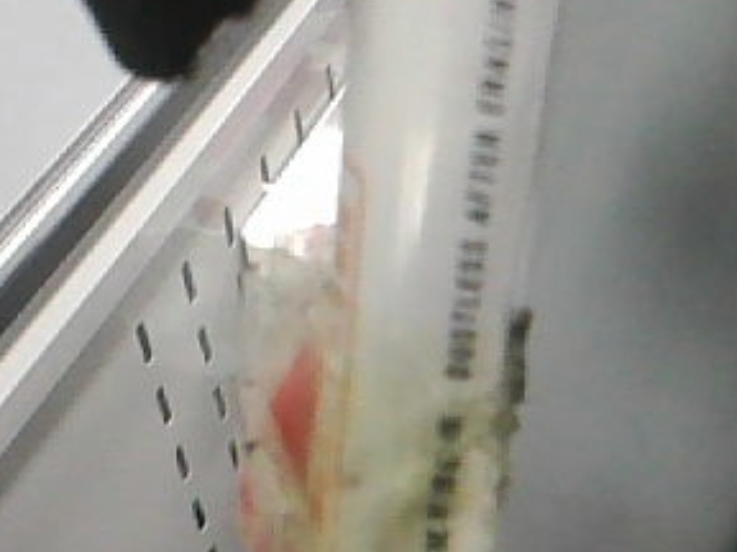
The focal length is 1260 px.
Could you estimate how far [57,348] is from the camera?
0.47m

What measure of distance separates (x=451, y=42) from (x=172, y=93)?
45.2cm

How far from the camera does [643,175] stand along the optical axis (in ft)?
5.51

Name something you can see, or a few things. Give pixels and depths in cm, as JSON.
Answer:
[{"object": "long white marker pen", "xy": [451, 195], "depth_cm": 8.8}]

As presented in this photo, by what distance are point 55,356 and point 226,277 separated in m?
0.15

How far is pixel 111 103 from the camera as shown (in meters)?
0.48

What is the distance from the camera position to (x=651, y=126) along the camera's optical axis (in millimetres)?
1748

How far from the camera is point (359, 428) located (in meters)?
0.10

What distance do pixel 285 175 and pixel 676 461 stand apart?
0.83 meters

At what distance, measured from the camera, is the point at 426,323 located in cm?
9.1

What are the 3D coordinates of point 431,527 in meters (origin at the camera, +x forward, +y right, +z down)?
(0.097, 0.005, 0.020)

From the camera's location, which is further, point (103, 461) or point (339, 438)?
point (103, 461)

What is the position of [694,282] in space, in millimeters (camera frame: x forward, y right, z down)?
(1532, 398, 8)

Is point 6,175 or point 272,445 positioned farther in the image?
point 6,175

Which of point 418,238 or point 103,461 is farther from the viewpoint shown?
point 103,461

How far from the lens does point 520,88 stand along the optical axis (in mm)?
87

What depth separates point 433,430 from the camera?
0.09 m
